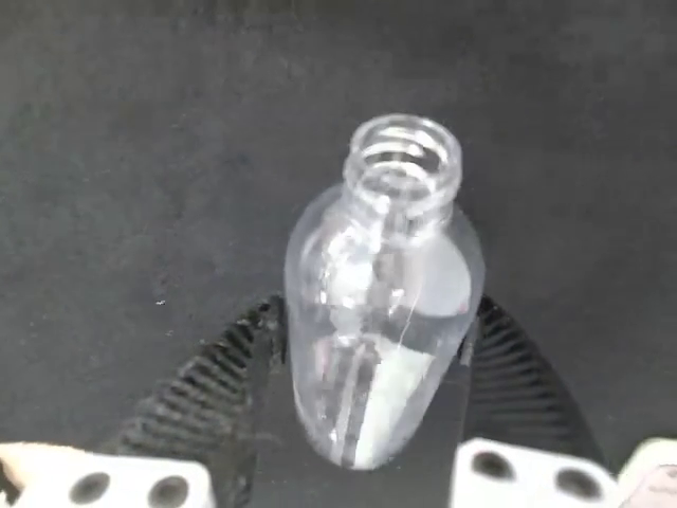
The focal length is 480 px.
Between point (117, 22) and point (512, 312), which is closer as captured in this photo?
point (117, 22)

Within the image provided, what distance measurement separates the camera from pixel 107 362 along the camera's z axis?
0.600 feet

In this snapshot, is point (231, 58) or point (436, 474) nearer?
point (231, 58)

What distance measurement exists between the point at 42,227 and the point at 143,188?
0.038m

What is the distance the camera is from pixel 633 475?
0.196m

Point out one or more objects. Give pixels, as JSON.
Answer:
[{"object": "clear uncapped bottle", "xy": [376, 318]}]

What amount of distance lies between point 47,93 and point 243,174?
6.0 cm

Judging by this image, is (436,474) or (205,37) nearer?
(205,37)

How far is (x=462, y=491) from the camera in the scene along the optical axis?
7.3cm

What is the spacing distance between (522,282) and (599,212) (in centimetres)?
3.2

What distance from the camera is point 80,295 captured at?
17.0 cm

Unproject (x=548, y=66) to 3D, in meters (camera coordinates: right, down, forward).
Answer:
(0.059, -0.050, 0.132)

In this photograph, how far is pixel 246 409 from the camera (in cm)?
9.3

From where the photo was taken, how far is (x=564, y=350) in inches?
6.84

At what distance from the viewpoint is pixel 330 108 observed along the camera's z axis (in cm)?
13.8

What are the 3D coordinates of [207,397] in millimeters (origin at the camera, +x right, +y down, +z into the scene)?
(-24, 29, 94)

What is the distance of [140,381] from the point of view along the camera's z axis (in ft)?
0.611

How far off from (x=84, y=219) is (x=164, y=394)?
8.7 centimetres
